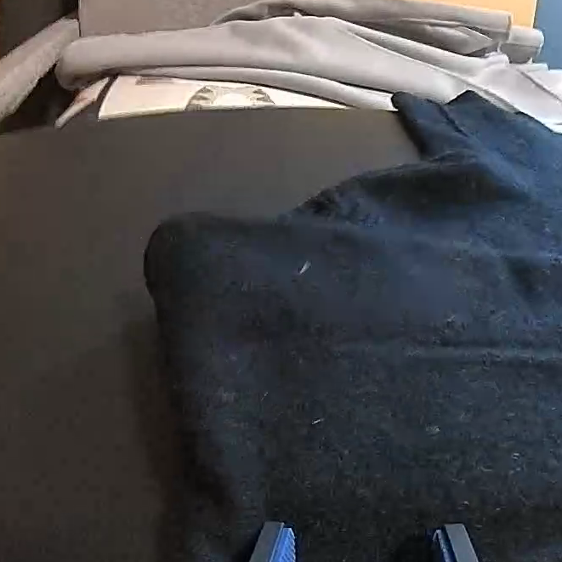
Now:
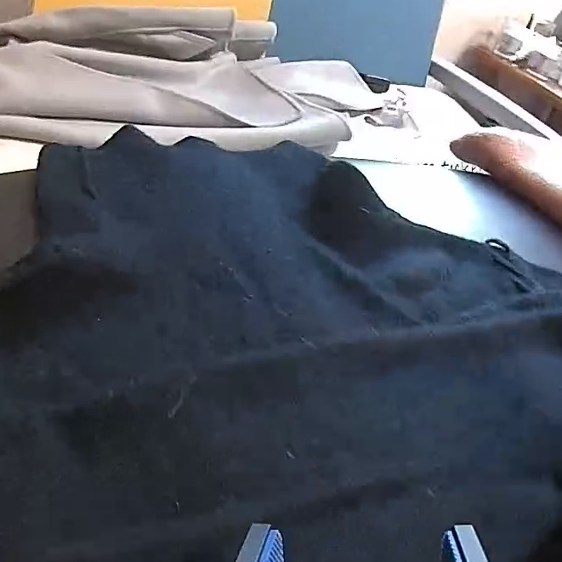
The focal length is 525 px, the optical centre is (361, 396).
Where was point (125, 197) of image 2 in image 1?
[494, 142]
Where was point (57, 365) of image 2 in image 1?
[488, 239]
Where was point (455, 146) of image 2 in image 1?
out of view
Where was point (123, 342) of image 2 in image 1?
[536, 237]
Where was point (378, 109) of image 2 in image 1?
out of view
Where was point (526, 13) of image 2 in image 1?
out of view
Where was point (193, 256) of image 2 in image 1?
out of view
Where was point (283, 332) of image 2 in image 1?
out of view
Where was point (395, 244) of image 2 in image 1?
out of view
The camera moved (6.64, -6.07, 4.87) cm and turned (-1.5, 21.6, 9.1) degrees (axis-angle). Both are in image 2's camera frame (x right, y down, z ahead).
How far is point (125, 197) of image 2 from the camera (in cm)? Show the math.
In image 1: (494, 142)
Lens distortion: too large to triangulate
Depth ~ 23.4 cm
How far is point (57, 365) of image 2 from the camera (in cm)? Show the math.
In image 1: (488, 239)
Lens distortion: too large to triangulate
Depth ~ 15.7 cm
